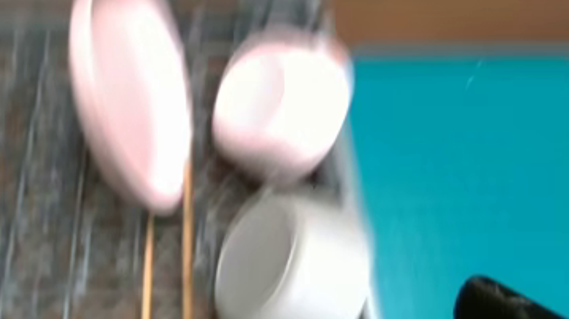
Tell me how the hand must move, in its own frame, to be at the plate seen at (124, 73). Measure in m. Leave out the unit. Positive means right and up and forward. (-0.068, -0.080, +0.311)
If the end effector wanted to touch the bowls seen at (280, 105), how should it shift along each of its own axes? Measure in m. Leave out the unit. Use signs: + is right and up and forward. (+0.052, -0.093, +0.280)
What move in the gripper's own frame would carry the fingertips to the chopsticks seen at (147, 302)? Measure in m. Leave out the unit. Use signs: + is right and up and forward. (-0.050, -0.240, +0.228)
